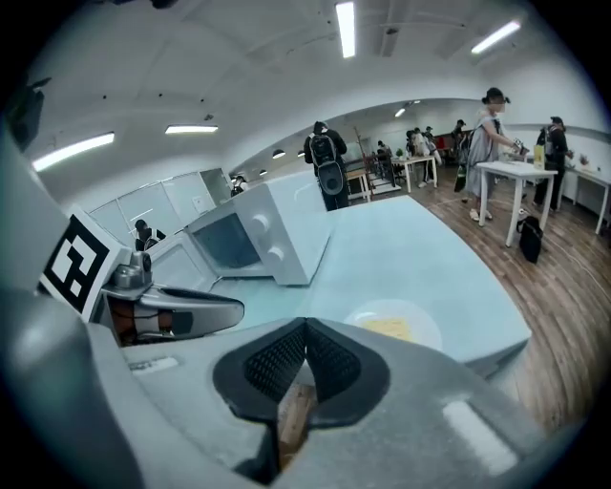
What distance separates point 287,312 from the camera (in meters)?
0.301

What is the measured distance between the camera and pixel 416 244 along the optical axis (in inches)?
13.27

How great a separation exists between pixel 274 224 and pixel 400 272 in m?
0.286

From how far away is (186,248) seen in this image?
1.372 feet

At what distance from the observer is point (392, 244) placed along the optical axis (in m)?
0.380

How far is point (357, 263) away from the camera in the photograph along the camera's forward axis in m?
0.367

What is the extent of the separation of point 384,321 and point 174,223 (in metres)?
3.839

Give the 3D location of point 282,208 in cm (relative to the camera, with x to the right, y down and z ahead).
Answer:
(-4.7, -6.8, 26.0)

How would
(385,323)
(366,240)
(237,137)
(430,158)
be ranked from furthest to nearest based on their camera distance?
(237,137) > (430,158) > (366,240) > (385,323)

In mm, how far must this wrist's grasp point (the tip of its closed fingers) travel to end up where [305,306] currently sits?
212

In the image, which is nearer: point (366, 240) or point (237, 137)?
point (366, 240)

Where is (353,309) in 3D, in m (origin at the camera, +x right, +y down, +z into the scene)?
(0.087, 0.122, 0.253)

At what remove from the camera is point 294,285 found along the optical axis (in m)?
0.376

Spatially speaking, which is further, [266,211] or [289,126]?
[289,126]

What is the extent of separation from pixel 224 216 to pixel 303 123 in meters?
3.838

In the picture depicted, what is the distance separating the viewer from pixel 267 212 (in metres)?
0.254

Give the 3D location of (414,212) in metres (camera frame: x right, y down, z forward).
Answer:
(0.425, -0.131, 0.488)

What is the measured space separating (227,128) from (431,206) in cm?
526.6

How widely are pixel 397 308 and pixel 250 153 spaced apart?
4542mm

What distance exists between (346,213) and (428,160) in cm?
366.2

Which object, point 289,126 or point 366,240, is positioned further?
point 289,126

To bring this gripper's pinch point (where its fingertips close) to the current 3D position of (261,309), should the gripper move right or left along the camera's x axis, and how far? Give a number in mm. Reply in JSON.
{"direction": "left", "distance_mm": 109}

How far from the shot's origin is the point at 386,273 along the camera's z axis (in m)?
0.298

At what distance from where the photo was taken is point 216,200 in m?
3.695

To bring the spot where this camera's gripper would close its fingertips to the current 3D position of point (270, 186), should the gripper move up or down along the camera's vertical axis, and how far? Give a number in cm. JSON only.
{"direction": "up", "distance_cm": 15.4}

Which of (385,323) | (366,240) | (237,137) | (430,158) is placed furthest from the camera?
(237,137)

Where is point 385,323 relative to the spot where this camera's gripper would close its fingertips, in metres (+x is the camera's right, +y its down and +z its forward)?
(0.130, 0.071, 0.090)
